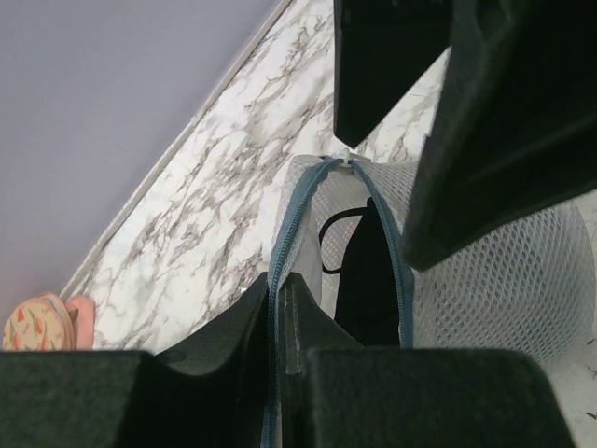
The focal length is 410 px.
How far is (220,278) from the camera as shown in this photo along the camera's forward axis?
488mm

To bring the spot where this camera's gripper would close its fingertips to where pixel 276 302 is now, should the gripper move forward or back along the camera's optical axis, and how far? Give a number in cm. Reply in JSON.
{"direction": "back", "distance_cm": 3.7}

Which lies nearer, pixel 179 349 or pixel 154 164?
pixel 179 349

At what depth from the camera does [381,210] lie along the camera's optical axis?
169mm

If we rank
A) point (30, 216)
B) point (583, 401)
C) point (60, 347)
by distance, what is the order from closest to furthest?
point (583, 401) < point (60, 347) < point (30, 216)

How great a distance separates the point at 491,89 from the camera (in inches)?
3.10

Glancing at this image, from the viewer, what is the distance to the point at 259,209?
49.9cm

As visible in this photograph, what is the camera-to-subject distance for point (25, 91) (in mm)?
541

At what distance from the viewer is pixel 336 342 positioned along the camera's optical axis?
81 mm

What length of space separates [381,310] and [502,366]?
0.611 ft

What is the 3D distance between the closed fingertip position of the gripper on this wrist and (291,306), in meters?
0.044

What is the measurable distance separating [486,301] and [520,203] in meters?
0.083

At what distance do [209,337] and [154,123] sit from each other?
648 millimetres

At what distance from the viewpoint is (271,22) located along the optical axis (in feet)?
2.170

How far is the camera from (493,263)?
0.587ft

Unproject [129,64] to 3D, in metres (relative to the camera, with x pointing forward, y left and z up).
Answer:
(0.601, 0.252, 0.237)

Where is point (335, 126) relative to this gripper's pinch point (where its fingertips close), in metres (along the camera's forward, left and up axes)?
(0.031, -0.024, 0.063)

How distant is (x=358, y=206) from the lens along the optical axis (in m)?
0.208

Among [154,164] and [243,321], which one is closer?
[243,321]

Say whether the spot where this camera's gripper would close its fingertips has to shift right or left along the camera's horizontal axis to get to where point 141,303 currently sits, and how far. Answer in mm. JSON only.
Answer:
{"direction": "left", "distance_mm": 209}

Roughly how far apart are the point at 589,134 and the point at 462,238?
0.040 meters

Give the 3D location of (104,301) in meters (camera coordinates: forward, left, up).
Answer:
(0.606, 0.293, -0.118)

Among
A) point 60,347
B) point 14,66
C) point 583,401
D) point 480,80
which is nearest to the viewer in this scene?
point 480,80

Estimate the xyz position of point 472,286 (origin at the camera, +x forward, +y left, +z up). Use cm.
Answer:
(17.6, -7.6, -2.7)

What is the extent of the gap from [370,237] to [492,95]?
129mm

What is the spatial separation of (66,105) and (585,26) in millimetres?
647

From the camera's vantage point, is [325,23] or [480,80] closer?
[480,80]
